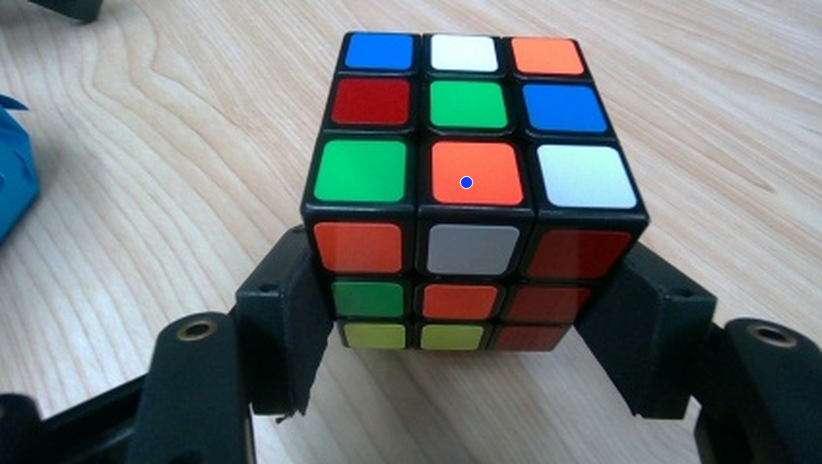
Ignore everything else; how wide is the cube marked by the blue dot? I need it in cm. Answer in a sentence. In reality, the cube marked by the blue dot is 5.1 centimetres wide.
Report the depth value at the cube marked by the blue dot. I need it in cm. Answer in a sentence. From the viewpoint of this photo, the cube marked by the blue dot is 6.4 centimetres away.
